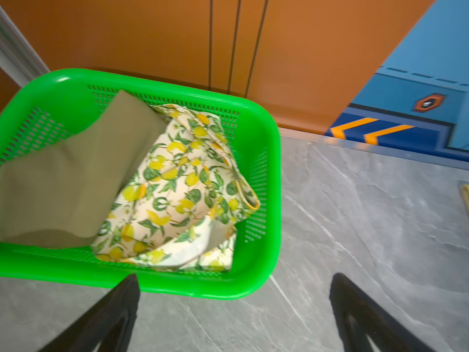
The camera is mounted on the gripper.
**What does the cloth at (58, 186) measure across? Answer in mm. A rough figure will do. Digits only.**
136

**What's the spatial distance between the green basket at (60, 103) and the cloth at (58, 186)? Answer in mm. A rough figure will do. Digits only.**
132

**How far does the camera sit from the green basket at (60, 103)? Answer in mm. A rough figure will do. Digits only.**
310

